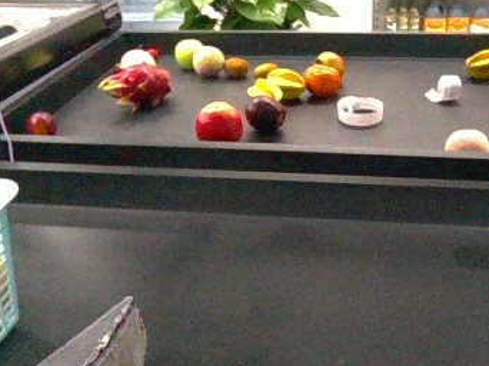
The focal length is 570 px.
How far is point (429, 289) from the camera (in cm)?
76.6
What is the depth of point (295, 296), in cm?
75.8
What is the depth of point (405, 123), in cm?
120.3
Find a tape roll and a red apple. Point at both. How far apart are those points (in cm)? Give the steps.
Tape roll: pixel (359, 112), depth ≈ 122.7 cm
Red apple: pixel (219, 120), depth ≈ 110.4 cm
Difference across the image ≈ 28.2 cm
Depth difference = 122.7 - 110.4 = 12.3 cm
Total distance = √(difference across the image² + depth difference²) = √(28.2² + 12.3²) = 30.8 cm
